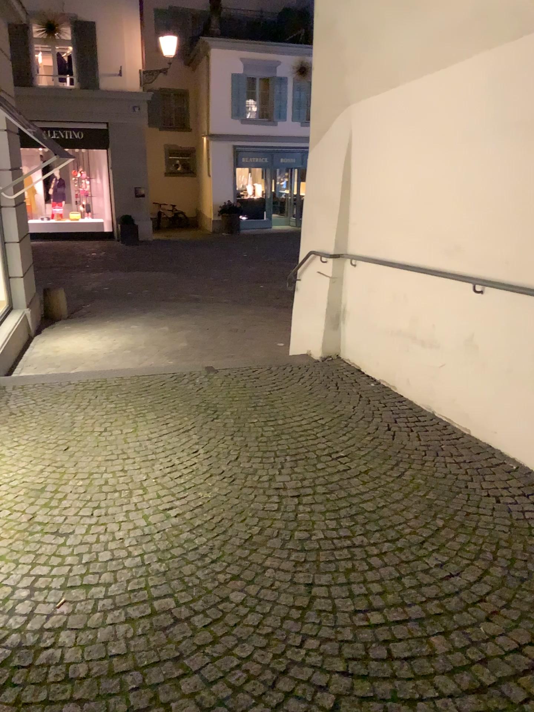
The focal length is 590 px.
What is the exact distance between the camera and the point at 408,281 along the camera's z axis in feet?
12.3

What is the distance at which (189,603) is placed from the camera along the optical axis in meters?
1.90

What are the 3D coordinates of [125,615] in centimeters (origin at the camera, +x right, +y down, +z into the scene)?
(-44, 84, 185)

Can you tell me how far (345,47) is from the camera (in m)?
4.44

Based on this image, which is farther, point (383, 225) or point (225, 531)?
point (383, 225)

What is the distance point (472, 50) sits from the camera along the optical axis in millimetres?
2996

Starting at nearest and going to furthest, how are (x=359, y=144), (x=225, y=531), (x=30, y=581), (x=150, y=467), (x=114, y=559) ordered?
(x=30, y=581), (x=114, y=559), (x=225, y=531), (x=150, y=467), (x=359, y=144)

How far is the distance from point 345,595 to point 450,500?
32.4 inches

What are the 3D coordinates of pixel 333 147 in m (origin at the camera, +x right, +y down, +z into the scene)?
(0.54, -1.59, 4.66)

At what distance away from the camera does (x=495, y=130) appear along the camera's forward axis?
9.33ft

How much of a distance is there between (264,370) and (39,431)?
5.86ft

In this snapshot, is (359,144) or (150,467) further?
(359,144)

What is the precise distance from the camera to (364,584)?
6.59 ft

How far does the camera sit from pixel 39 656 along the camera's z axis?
65.8 inches

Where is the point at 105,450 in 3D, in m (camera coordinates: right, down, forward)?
(-0.85, 0.54, 3.11)

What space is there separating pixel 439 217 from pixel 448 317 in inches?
22.6

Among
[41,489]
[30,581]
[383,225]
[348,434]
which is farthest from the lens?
[383,225]

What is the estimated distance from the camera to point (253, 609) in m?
1.88

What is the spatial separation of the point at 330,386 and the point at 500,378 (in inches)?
54.4

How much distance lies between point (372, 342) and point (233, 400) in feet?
3.75

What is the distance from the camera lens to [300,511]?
8.20ft

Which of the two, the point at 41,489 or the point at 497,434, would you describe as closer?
the point at 41,489

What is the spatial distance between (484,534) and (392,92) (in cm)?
283
